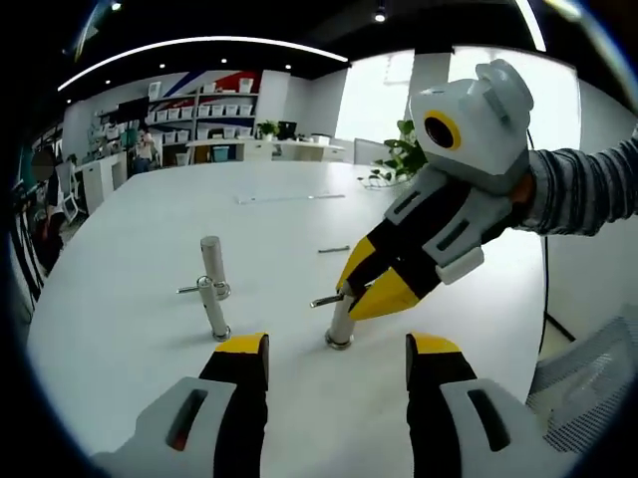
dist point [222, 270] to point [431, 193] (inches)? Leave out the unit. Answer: 7.7
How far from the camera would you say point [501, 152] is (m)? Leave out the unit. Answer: 0.077
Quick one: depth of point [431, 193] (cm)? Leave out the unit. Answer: 14.0
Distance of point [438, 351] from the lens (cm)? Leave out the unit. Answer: 7.8
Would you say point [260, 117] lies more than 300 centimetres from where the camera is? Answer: yes
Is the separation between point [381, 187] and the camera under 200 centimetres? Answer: yes
